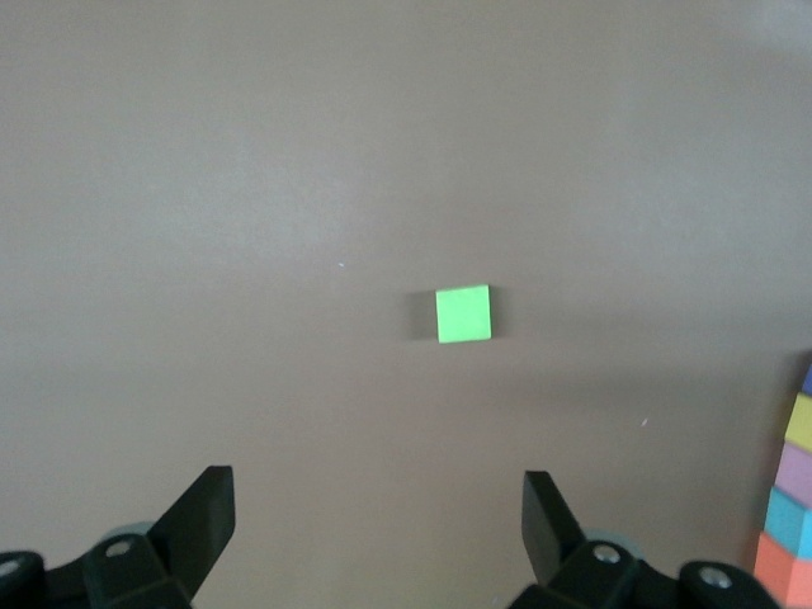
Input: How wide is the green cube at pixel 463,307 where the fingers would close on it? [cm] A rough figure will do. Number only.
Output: 6
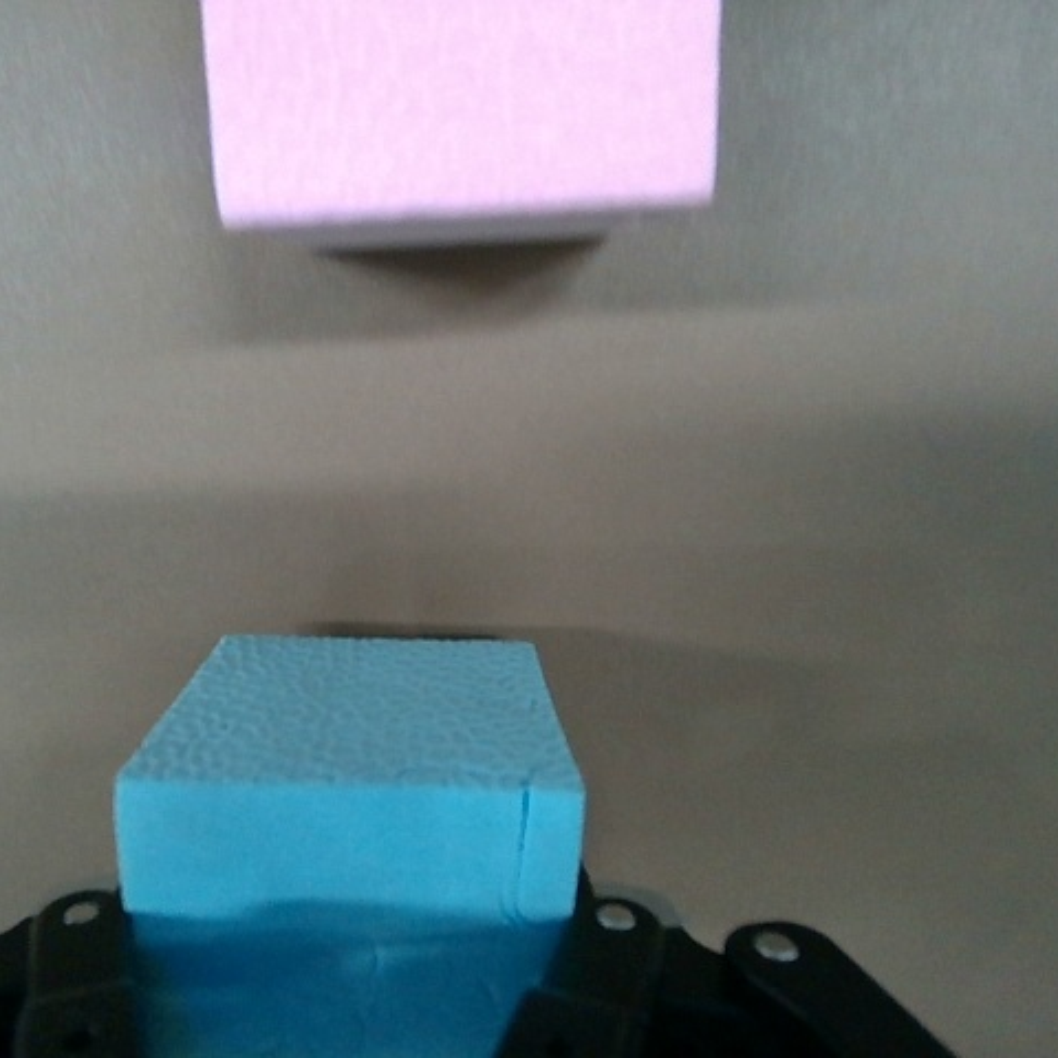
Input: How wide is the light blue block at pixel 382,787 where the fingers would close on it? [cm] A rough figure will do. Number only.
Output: 6
